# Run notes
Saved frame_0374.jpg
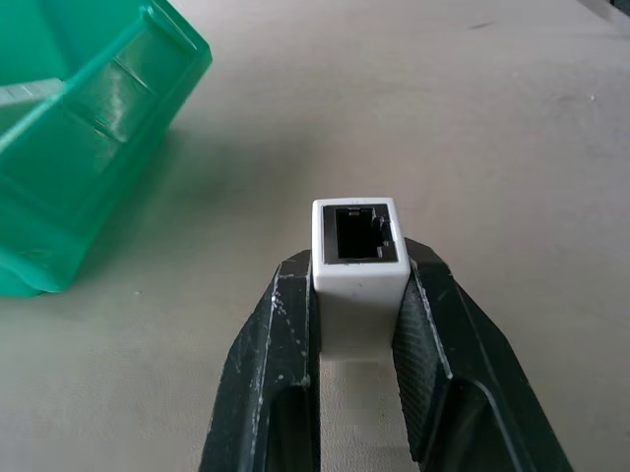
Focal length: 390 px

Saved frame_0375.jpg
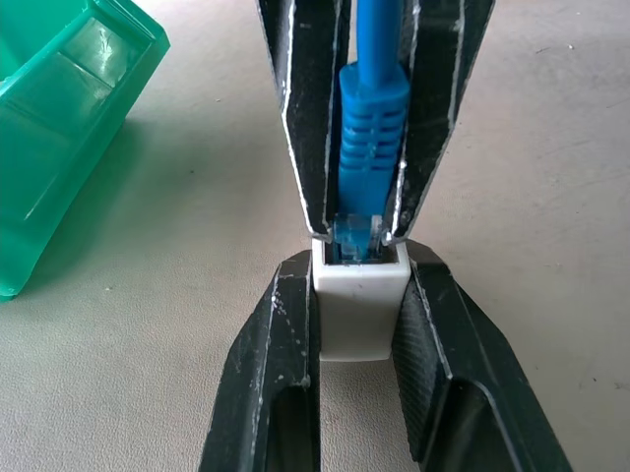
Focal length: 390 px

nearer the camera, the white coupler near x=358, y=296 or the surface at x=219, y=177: The white coupler near x=358, y=296
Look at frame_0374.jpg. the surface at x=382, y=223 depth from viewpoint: 0.08 m
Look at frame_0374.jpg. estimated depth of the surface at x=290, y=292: 0.07 m
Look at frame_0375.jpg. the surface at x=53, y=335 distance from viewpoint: 0.10 m
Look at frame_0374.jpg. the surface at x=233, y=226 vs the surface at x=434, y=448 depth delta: 0.07 m
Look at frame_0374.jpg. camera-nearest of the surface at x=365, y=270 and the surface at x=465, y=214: The surface at x=365, y=270
